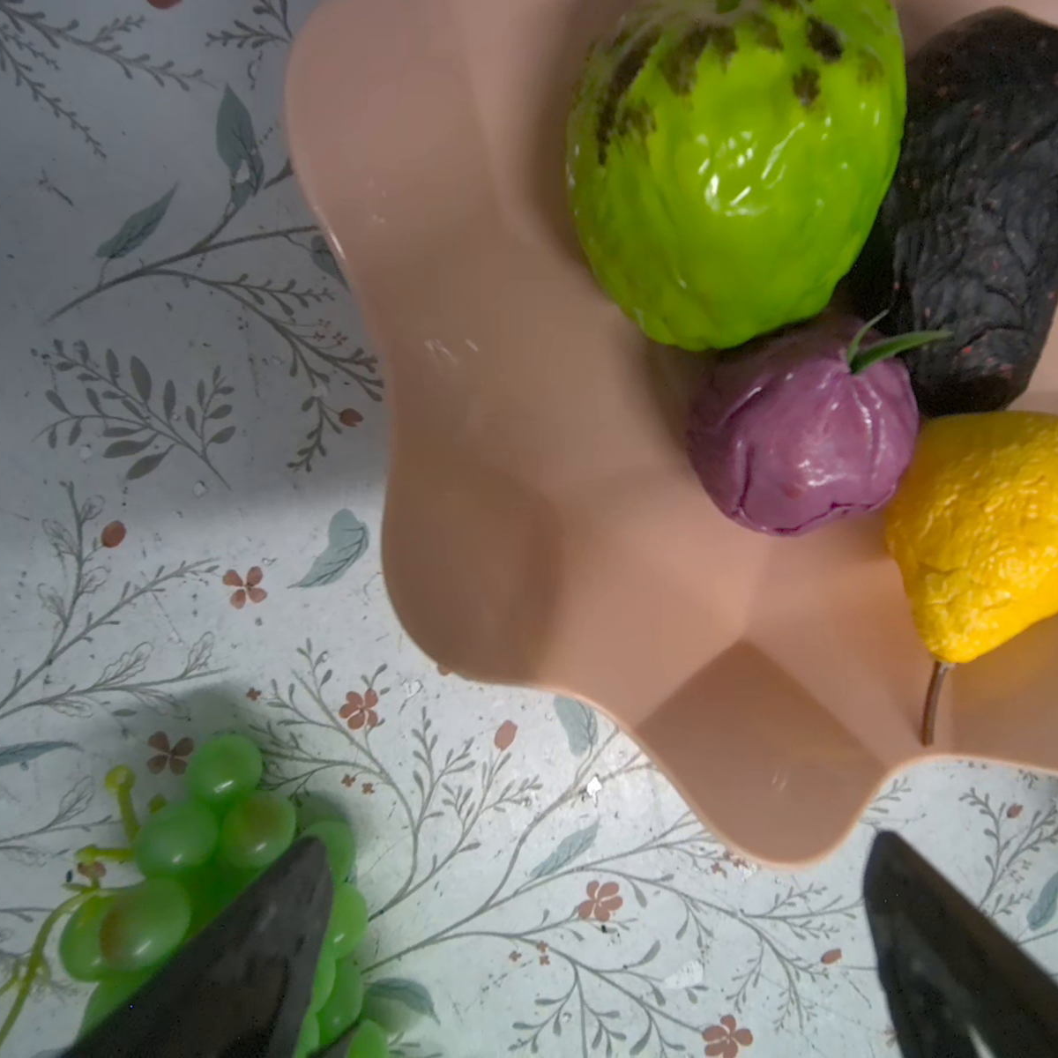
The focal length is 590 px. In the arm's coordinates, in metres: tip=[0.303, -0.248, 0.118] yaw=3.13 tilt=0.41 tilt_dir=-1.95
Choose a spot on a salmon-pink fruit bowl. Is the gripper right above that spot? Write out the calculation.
Salmon-pink fruit bowl: pixel (572, 575)
Going straight down, the gripper lands at: (545, 661)
Gap right in the image ≈ 0.005 m
Gap up in the image ≈ 0.033 m
Image right, in the arm's axes = (cos(yaw), sin(yaw)) = (cos(3.13), sin(3.13)) = (-1.000, 0.012)
Image up, in the arm's axes = (-sin(yaw), cos(yaw)) = (-0.012, -1.000)
Move = gap right × image right + gap up × image up = 0.005 × (-1.000, 0.012) + 0.033 × (-0.012, -1.000) = (-0.005, -0.033) m
New position = tip + move = (0.303, -0.248) + (-0.005, -0.033) = (0.298, -0.281) m
Distance to move = √((-0.005)² + (-0.033)²) = 0.033 m
Lined up (within 0.02 m)? 0.033 ≥ 0.02, so no
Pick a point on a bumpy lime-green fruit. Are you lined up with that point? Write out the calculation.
Bumpy lime-green fruit: pixel (737, 115)
Going straight down, the gripper lands at: (545, 661)
Gap right in the image ≈ 0.030 m
Gap up in the image ≈ 0.118 m
Image right, in the arm's axes = (cos(yaw), sin(yaw)) = (cos(3.13), sin(3.13)) = (-1.000, 0.012)
Image up, in the arm's axes = (-sin(yaw), cos(yaw)) = (-0.012, -1.000)
Move = gap right × image right + gap up × image up = 0.030 × (-1.000, 0.012) + 0.118 × (-0.012, -1.000) = (-0.031, -0.118) m
New position = tip + move = (0.303, -0.248) + (-0.031, -0.118) = (0.272, -0.366) m
Distance to move = √((-0.031)² + (-0.118)²) = 0.122 m
Lined up (within 0.02 m)? 0.122 ≥ 0.02, so no
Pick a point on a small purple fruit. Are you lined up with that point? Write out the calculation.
Small purple fruit: pixel (801, 420)
Going straight down, the gripper lands at: (545, 661)
Gap right in the image ≈ 0.056 m
Gap up in the image ≈ 0.070 m
Image right, in the arm's axes = (cos(yaw), sin(yaw)) = (cos(3.13), sin(3.13)) = (-1.000, 0.012)
Image up, in the arm's axes = (-sin(yaw), cos(yaw)) = (-0.012, -1.000)
Move = gap right × image right + gap up × image up = 0.056 × (-1.000, 0.012) + 0.070 × (-0.012, -1.000) = (-0.057, -0.069) m
New position = tip + move = (0.303, -0.248) + (-0.057, -0.069) = (0.246, -0.317) m
Distance to move = √((-0.057)² + (-0.069)²) = 0.089 m
Lined up (within 0.02 m)? 0.089 ≥ 0.02, so no
